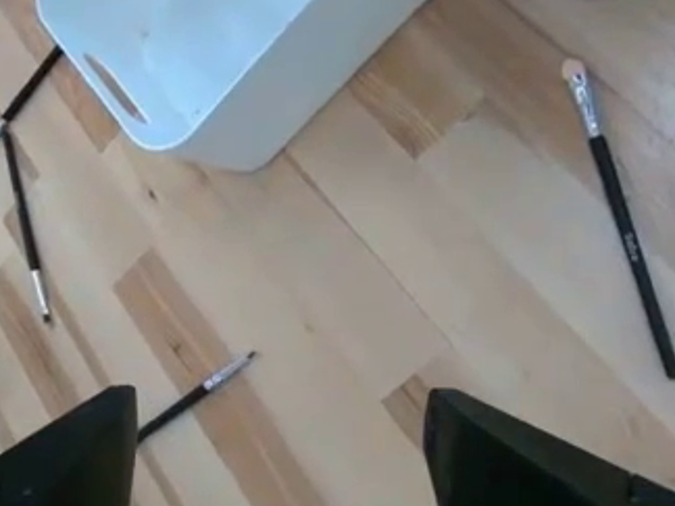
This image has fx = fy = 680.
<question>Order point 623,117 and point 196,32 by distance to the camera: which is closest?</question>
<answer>point 623,117</answer>
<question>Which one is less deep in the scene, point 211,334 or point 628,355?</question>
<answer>point 628,355</answer>
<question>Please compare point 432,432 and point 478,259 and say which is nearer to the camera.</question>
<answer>point 432,432</answer>
